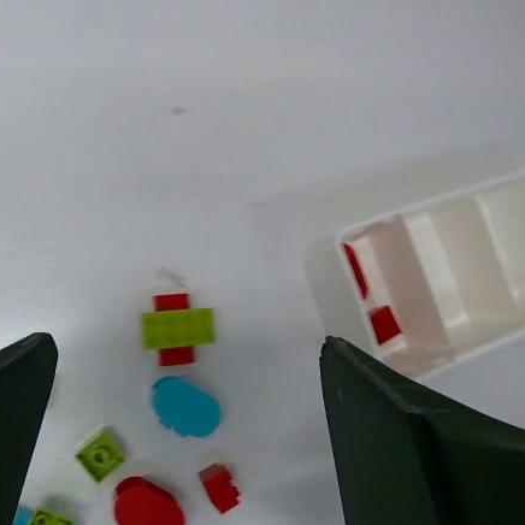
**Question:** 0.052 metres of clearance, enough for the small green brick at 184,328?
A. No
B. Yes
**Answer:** B

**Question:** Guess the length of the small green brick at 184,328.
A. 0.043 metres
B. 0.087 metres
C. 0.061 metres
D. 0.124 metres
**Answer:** C

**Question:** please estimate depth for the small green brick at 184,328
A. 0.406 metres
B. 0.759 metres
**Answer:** A

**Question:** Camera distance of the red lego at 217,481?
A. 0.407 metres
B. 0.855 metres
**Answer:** A

